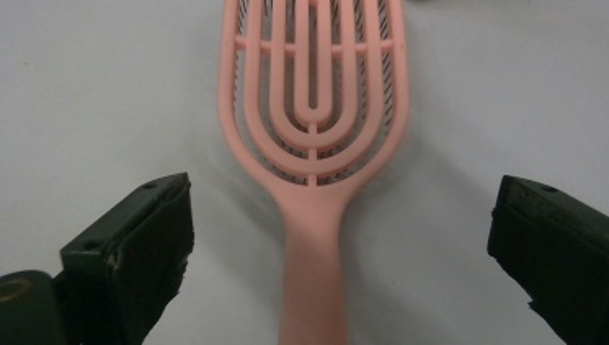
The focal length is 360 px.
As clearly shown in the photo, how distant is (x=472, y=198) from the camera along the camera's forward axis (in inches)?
6.31

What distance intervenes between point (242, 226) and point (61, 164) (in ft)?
0.290

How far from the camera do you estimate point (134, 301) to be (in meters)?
0.068

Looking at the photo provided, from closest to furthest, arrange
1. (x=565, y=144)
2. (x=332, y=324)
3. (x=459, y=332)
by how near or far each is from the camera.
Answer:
(x=332, y=324)
(x=459, y=332)
(x=565, y=144)

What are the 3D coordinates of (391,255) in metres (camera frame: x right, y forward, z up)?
(0.038, 0.153, -0.036)

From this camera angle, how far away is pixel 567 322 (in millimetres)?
71

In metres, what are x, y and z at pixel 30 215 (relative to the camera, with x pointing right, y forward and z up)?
(-0.121, 0.155, -0.019)

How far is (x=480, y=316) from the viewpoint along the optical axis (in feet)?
0.486

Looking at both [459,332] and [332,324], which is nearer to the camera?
[332,324]

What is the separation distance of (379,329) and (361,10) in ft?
0.436

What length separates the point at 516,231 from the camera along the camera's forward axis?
3.27 inches

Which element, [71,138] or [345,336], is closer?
[345,336]

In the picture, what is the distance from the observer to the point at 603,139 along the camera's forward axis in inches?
6.63

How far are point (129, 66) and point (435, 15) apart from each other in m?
0.157

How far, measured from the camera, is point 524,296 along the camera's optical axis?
0.150 m

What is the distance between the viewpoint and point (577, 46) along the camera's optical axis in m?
0.181

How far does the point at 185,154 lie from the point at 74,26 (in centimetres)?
9.1

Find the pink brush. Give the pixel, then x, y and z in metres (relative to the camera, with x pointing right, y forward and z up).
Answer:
[314,131], at (0.004, 0.136, 0.016)
